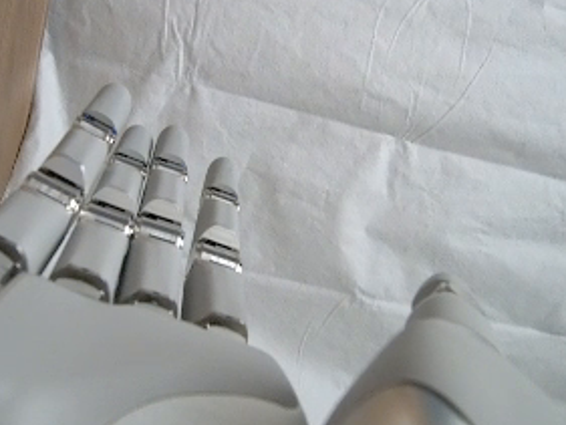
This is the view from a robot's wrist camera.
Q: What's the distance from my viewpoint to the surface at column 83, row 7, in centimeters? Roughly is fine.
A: Approx. 56 cm
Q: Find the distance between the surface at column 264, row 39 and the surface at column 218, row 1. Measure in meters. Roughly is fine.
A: Approx. 0.08 m
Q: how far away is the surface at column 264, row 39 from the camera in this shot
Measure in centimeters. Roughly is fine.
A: Approx. 60 cm
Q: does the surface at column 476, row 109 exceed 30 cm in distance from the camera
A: Yes
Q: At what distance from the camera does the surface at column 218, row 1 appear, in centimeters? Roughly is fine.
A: Approx. 58 cm
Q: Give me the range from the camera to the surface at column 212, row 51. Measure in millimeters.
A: Approx. 585 mm
